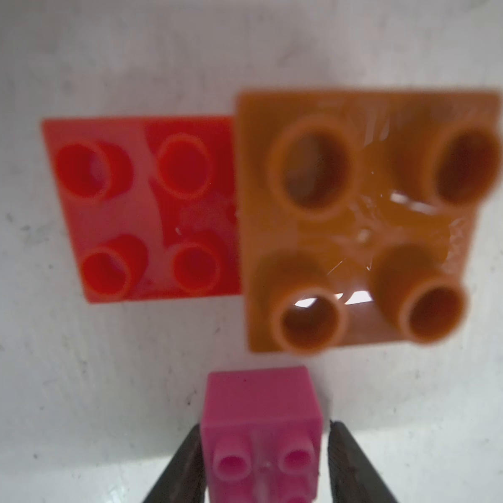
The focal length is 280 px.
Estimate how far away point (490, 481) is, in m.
0.120
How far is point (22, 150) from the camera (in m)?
0.065
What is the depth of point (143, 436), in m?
0.097
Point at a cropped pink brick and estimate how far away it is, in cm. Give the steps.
Pixel: (261, 416)
Edge pixels: (201, 435), (320, 435)
Span in the image = 320 − 201 = 119 px
Real span ≈ 3.4 cm
Depth = focal length × real span ÷ span in the image = 280 × 3.4 ÷ 119 = 8.0 cm
